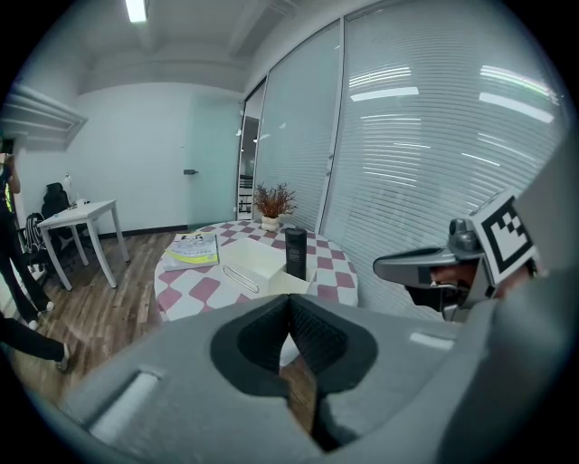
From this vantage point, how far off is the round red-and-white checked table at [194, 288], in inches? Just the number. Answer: 12.6
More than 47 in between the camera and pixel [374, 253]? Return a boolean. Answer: False
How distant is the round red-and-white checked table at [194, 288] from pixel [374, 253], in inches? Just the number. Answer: 28.7
